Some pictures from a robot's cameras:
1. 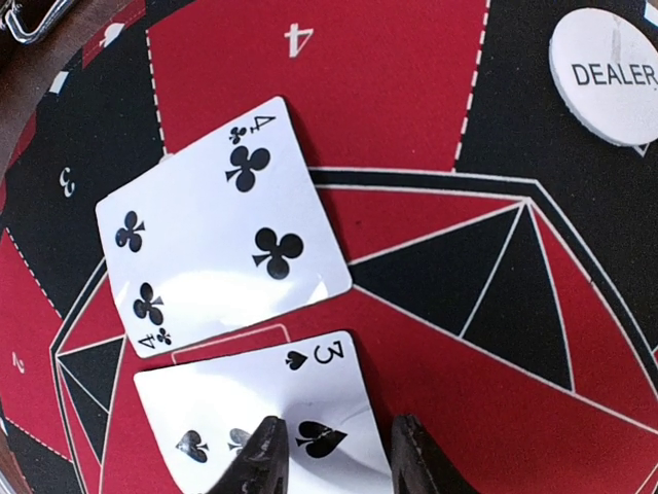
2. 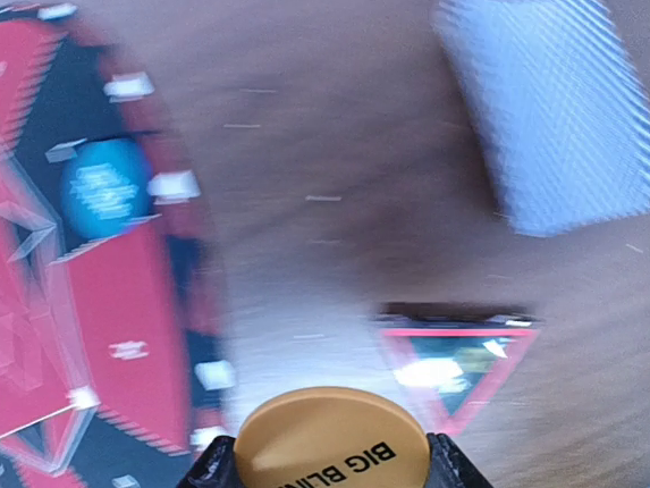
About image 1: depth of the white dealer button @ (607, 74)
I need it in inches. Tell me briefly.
I'd estimate 3 inches.
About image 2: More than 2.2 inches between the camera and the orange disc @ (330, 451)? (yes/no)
yes
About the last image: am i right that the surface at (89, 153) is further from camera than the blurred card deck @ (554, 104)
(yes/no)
yes
